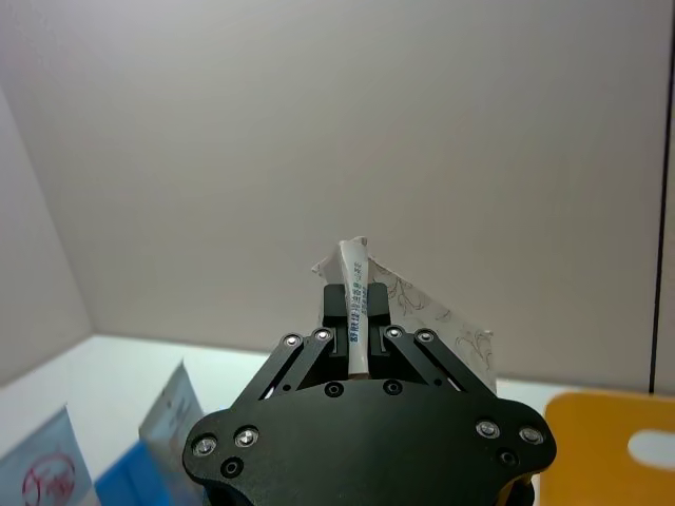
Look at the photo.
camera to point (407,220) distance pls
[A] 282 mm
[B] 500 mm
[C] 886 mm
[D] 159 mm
B
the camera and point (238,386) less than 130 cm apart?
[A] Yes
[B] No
A
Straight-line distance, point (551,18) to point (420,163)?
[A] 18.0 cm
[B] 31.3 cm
A
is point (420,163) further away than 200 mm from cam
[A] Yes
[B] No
A
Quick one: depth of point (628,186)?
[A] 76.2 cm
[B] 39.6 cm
B
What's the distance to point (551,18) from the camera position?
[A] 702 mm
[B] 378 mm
B
